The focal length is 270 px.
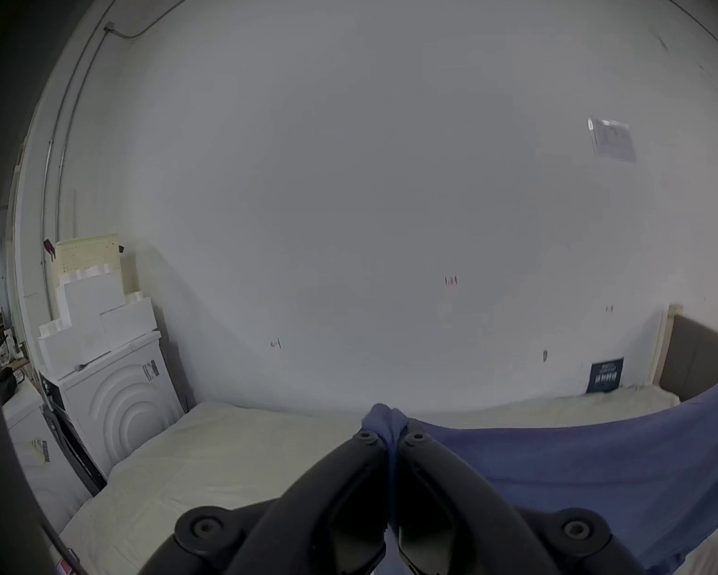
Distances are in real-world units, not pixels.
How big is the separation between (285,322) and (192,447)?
576mm

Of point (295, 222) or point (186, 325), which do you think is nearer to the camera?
point (295, 222)

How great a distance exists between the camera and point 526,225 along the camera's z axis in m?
0.691

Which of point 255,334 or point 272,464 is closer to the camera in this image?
point 272,464

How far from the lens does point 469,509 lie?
0.046m

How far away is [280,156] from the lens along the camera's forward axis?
0.835 meters

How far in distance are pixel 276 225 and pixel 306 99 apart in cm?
46.3

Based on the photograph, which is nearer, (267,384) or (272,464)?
(272,464)

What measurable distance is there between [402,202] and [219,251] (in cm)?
71.8

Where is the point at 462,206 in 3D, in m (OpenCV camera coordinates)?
(0.305, -0.250, 0.731)

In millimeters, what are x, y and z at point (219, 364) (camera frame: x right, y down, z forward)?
(-638, 332, 1063)

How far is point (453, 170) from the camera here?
2.357ft

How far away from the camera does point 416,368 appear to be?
0.848 metres

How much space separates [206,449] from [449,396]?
0.869 meters

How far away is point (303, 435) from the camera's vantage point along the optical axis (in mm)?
781

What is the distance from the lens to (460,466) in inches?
2.53

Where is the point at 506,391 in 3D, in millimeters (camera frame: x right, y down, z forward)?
(518, 366, 785)

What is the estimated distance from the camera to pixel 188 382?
1155 mm

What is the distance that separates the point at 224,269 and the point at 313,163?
1.722 feet

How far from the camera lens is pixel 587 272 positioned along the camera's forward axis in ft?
2.153

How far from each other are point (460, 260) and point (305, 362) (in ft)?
2.130

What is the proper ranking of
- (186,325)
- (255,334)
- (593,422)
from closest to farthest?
(593,422) → (255,334) → (186,325)

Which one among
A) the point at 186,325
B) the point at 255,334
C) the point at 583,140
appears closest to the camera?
the point at 583,140
